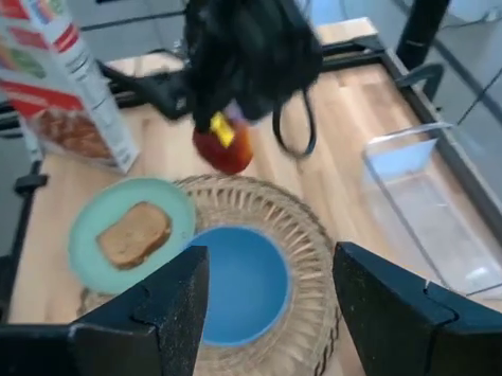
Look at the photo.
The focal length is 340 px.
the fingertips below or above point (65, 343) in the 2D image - Above.
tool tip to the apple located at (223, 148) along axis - 0.327 m.
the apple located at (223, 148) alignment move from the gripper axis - Left 0.035 m / down 0.044 m.
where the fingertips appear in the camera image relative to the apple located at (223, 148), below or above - Below.
